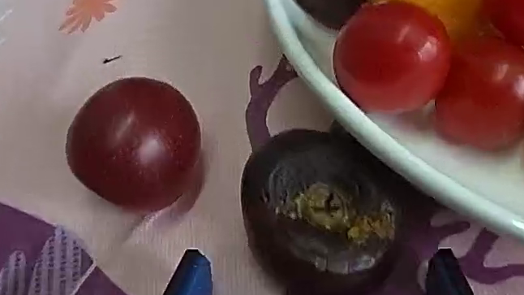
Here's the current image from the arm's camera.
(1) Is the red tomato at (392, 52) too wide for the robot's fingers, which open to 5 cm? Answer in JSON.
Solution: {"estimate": false}
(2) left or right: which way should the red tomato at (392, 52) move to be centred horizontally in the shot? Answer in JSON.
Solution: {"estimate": "left"}
